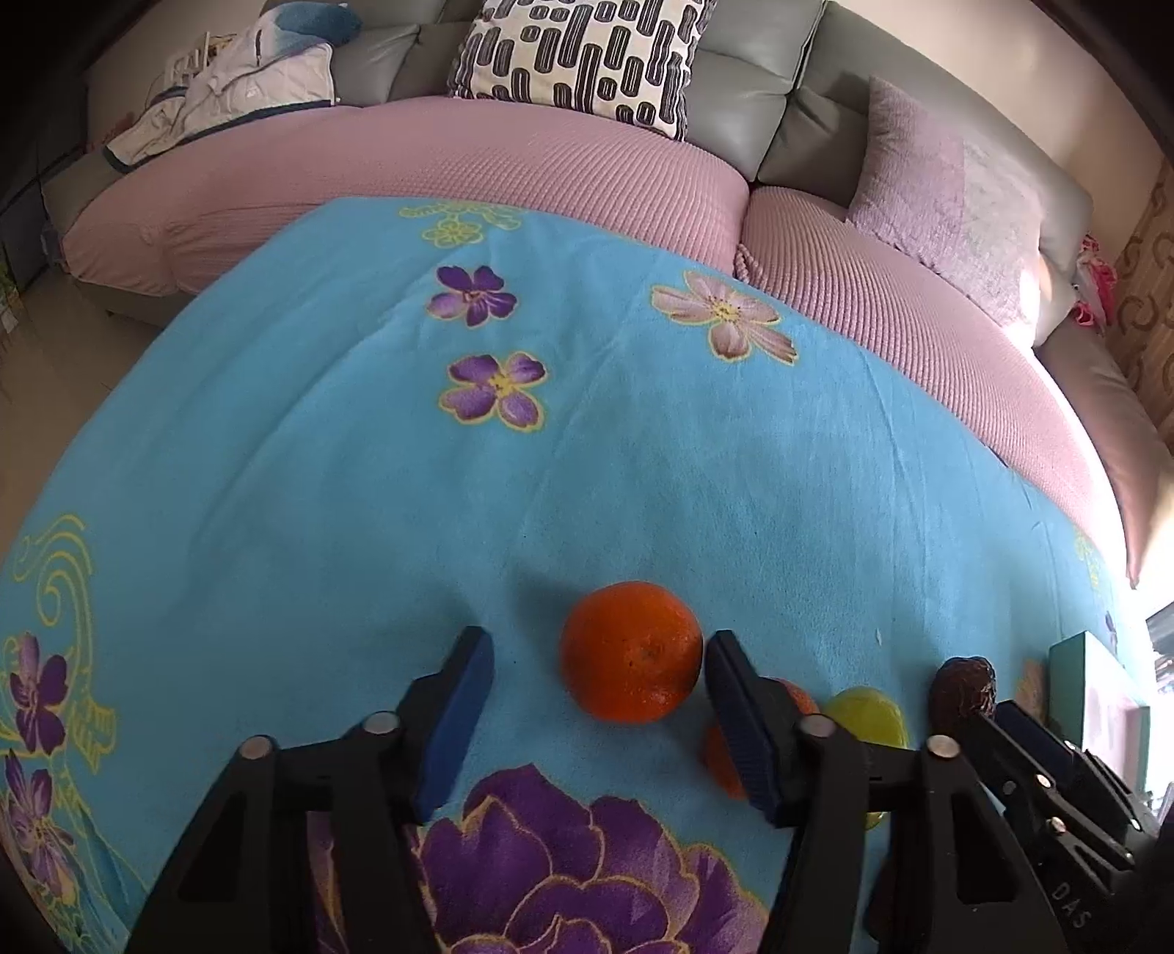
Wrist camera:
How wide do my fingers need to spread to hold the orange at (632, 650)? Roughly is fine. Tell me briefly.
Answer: I'd put it at 4 centimeters.
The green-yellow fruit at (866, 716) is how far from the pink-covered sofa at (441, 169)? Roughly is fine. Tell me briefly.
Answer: roughly 48 centimeters
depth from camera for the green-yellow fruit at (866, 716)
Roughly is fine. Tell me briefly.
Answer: Around 11 centimeters.
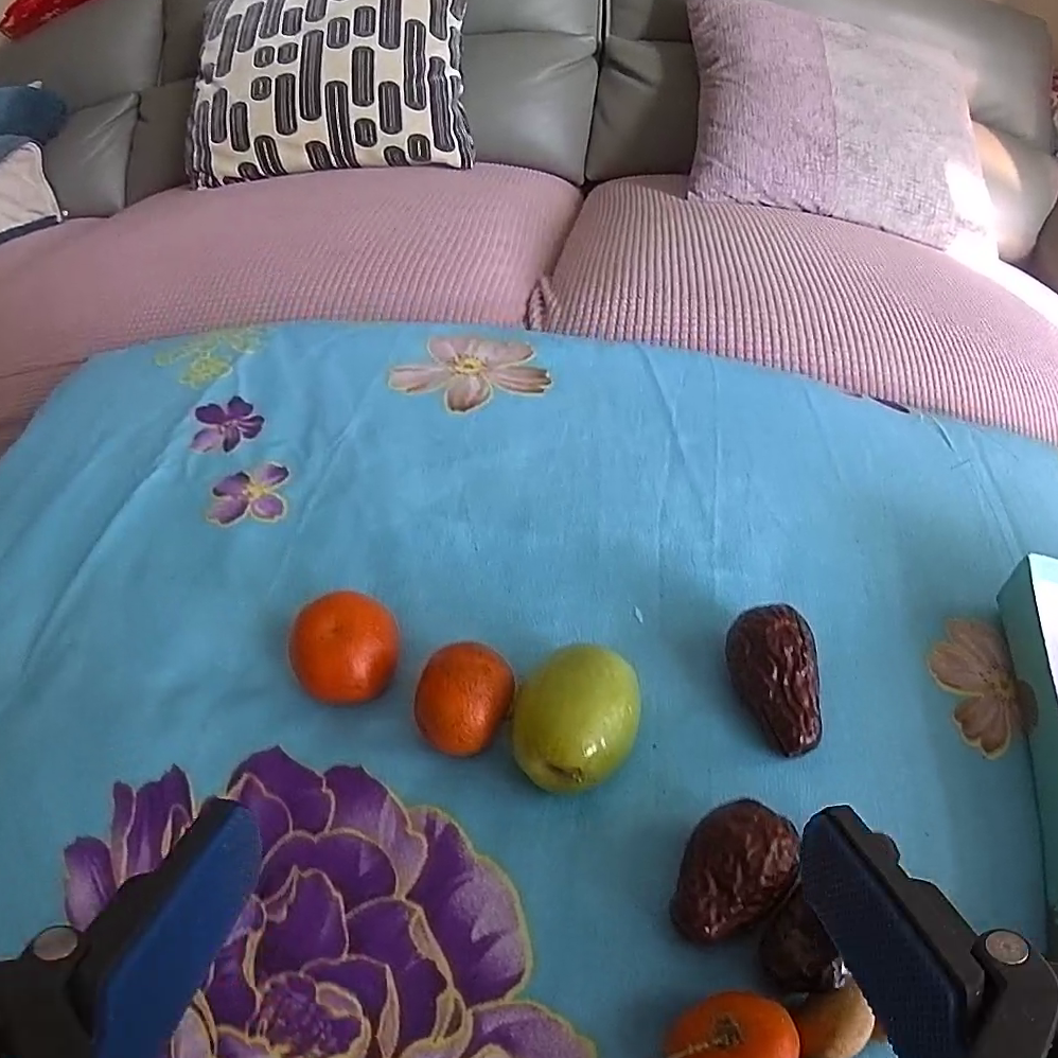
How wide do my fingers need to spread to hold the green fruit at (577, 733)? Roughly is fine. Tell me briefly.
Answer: I'd put it at 4 centimeters.
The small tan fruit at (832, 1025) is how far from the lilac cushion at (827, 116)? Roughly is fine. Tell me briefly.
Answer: roughly 84 centimeters
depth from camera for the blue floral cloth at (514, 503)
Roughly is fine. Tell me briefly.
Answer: Around 28 centimeters.
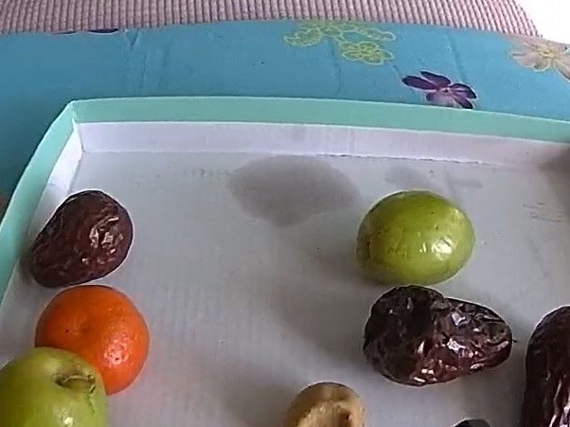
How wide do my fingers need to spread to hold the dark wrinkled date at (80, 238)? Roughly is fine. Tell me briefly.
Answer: I'd put it at 4 centimeters.
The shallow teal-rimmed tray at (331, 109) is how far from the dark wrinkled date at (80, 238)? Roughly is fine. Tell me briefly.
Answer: roughly 14 centimeters
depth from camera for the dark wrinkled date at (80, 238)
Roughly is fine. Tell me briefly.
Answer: Around 22 centimeters.
